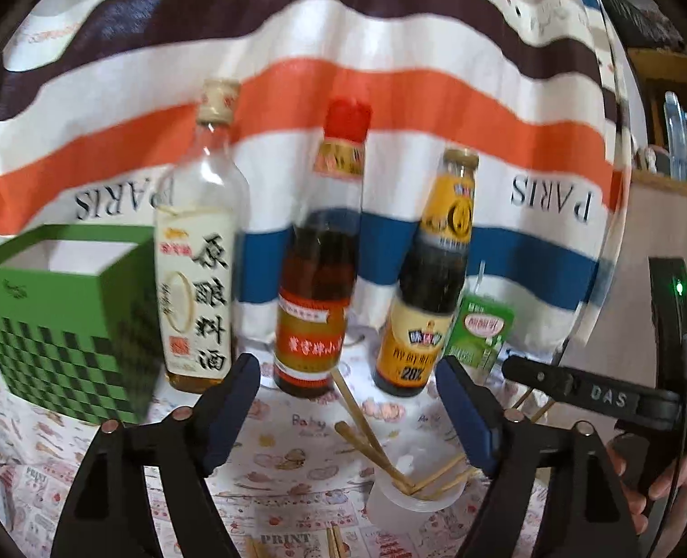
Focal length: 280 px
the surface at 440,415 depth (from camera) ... 26.4cm
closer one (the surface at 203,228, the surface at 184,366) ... The surface at 203,228
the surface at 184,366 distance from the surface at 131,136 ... 21.3cm
